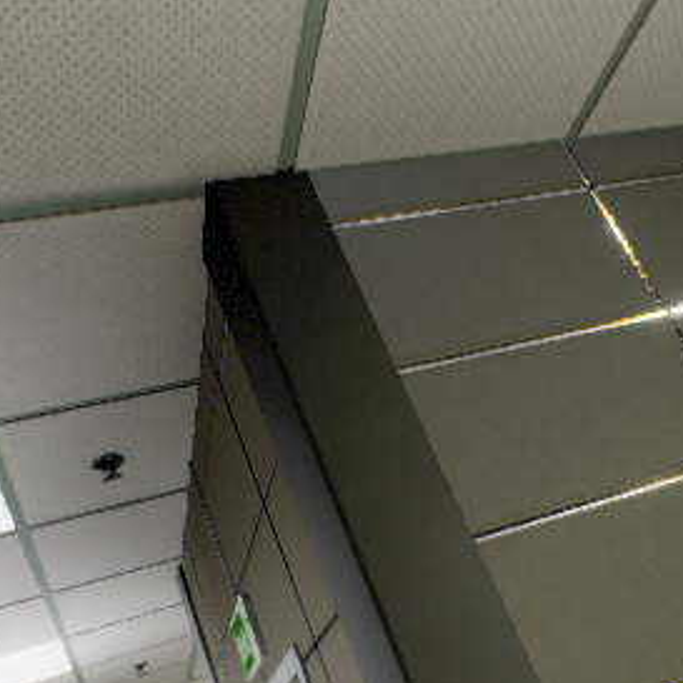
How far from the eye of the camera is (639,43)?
101 inches

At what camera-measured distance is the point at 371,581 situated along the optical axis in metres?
1.76

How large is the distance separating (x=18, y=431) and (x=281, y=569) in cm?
117

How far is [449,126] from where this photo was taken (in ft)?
8.32

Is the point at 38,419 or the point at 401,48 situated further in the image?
the point at 38,419

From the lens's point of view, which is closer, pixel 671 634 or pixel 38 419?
pixel 671 634

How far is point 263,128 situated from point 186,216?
0.35 meters

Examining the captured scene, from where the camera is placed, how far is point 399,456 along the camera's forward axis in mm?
1964

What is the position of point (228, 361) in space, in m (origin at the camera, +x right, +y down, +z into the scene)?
(-0.37, 0.09, 2.66)

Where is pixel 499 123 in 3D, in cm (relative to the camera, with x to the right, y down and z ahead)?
(48, -63, 261)

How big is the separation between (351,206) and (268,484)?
871mm

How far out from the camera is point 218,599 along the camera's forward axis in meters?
3.84

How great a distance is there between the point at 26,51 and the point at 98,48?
0.50ft

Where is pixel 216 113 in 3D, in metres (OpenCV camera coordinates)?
(-0.32, -0.55, 2.17)

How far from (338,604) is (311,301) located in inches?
31.5

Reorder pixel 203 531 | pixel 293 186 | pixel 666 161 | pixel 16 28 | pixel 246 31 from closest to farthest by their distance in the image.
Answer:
1. pixel 16 28
2. pixel 246 31
3. pixel 293 186
4. pixel 666 161
5. pixel 203 531

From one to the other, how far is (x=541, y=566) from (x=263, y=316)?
949mm

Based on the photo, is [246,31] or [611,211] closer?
[246,31]

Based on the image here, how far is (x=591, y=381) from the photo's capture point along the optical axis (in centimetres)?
227

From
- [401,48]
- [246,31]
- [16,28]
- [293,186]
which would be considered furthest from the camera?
[293,186]

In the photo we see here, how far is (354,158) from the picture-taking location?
249 cm

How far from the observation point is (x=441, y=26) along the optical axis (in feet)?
7.31

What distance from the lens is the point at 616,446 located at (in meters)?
2.16
